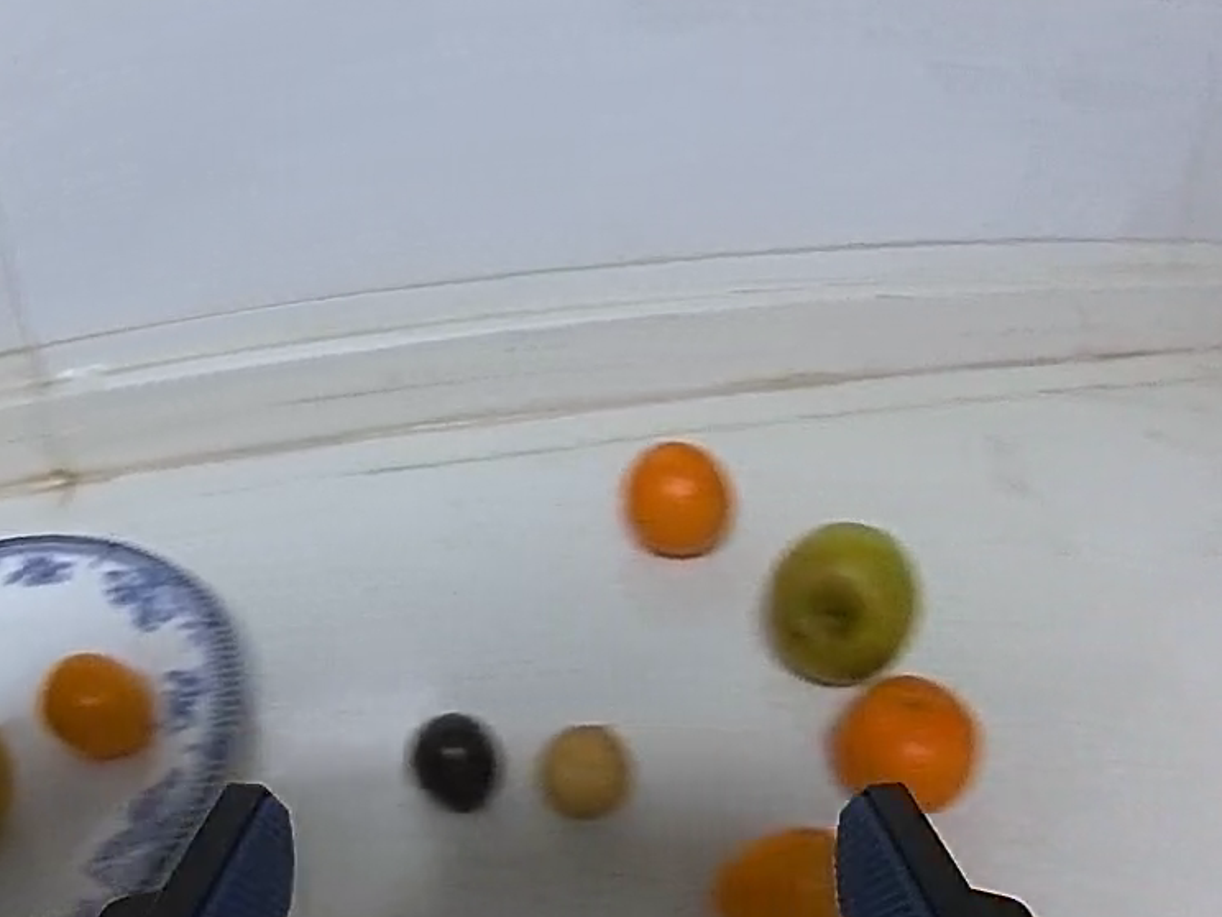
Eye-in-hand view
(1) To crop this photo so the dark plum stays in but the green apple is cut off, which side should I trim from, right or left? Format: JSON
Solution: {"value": "right"}
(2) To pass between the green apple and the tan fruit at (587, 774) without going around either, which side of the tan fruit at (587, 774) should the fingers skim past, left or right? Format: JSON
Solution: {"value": "right"}
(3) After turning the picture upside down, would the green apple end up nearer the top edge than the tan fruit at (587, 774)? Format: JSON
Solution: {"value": "no"}
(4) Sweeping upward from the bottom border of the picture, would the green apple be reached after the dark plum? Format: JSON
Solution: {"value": "yes"}
